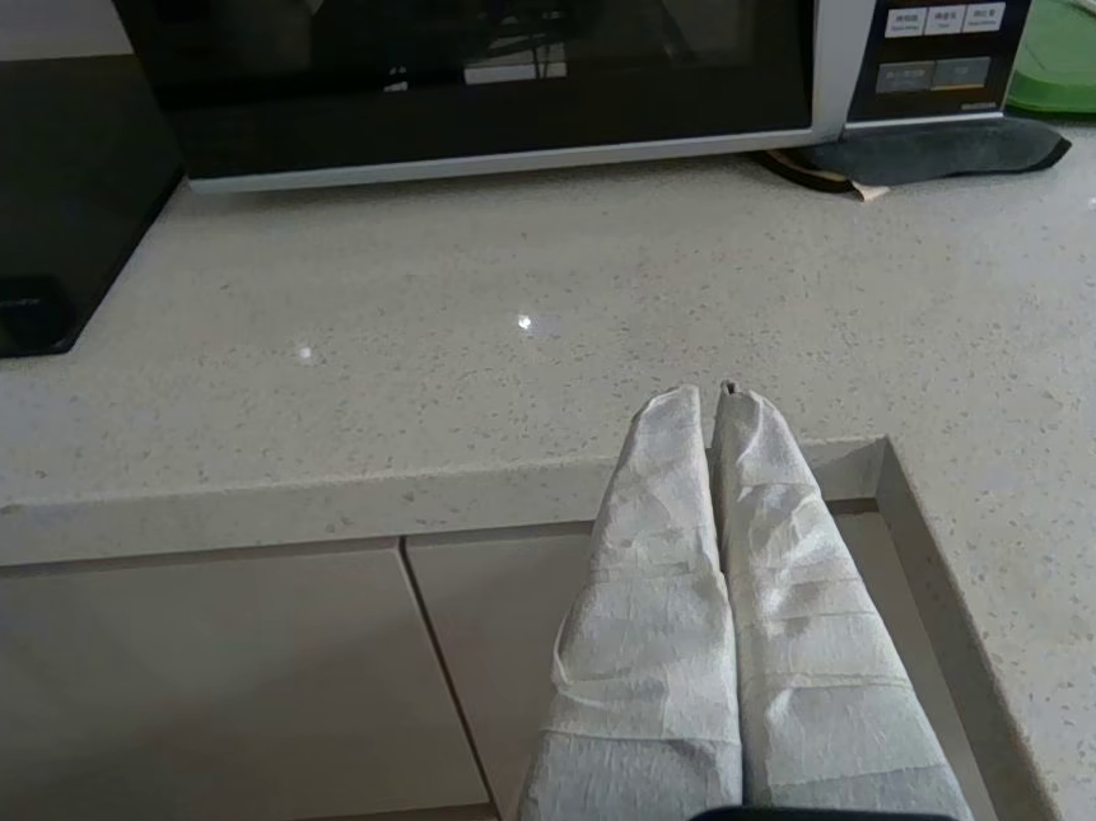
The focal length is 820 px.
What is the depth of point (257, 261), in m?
0.448
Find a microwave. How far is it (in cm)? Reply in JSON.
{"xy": [317, 91], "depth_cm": 42.3}
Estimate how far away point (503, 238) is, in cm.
45.1
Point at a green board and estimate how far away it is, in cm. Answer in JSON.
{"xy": [1092, 71], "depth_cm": 53.1}
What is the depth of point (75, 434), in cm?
36.0
